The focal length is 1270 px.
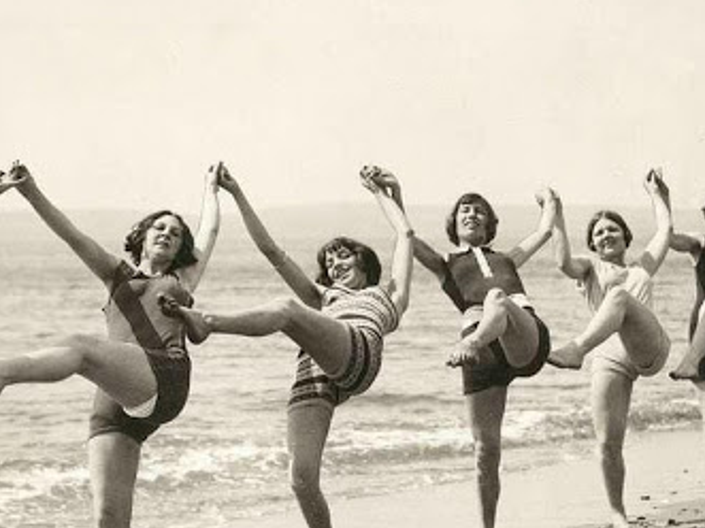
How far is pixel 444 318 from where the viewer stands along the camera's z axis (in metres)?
30.1

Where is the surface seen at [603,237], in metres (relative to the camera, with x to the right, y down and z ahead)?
(1.58, -0.17, 7.98)

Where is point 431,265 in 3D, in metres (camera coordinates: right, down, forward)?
(0.46, 0.01, 7.43)

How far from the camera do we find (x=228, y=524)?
29.7 ft

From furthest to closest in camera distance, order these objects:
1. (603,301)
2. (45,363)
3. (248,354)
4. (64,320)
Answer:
(64,320) → (248,354) → (603,301) → (45,363)

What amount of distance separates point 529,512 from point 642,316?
208cm

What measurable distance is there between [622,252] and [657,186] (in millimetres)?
579

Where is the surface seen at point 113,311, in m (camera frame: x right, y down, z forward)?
(-1.10, 0.22, 5.89)

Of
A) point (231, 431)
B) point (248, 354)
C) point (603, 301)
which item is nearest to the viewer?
point (603, 301)

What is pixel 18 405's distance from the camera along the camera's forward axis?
643 inches

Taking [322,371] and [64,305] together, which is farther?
[64,305]

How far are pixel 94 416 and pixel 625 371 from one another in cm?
342

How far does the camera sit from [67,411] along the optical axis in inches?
622

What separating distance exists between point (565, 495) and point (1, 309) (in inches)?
1125

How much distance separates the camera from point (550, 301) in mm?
36984

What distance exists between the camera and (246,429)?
1475 cm

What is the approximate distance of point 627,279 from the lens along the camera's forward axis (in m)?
7.82

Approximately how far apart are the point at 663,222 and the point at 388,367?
41.9 ft

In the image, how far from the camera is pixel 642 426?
1390 centimetres

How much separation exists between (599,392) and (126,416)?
3.23m

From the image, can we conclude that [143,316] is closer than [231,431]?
Yes

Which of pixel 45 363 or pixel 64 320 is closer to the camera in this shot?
pixel 45 363

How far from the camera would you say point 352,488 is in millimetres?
10478
